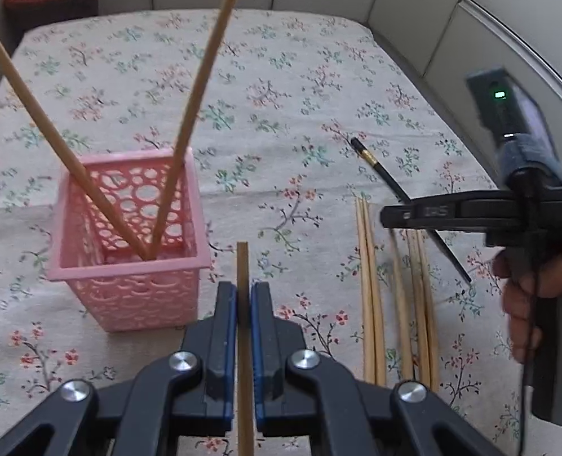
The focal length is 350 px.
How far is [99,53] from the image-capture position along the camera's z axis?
370 millimetres

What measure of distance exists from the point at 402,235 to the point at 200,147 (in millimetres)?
212

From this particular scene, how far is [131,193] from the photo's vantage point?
0.20 meters

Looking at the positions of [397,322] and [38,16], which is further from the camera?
[38,16]

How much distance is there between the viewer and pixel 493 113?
0.17 m

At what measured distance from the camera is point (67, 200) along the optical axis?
0.16 m

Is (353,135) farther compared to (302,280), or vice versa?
(353,135)

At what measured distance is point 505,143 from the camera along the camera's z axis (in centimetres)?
16.2

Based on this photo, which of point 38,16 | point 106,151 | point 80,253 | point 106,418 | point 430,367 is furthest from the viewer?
point 38,16

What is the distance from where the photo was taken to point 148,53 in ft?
1.27

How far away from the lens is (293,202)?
0.31m

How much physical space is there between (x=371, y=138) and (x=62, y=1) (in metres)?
0.71

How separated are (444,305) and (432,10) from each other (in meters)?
0.98

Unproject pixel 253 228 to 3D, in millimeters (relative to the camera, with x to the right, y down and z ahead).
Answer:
(-23, 1, 289)

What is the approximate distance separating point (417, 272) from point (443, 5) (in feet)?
3.08

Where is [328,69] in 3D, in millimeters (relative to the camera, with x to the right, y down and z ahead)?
(71, -220, 449)

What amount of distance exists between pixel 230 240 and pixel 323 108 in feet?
0.70

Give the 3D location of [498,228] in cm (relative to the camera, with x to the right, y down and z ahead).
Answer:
(11.7, 0.2, 15.9)

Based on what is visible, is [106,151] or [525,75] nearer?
[106,151]

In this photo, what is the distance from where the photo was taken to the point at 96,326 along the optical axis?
0.703 ft

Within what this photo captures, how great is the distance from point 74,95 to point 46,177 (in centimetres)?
12.2

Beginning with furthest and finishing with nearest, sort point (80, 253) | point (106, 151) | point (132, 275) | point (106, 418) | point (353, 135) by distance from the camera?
point (353, 135)
point (106, 151)
point (80, 253)
point (132, 275)
point (106, 418)

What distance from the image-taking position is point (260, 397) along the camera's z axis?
0.236 feet
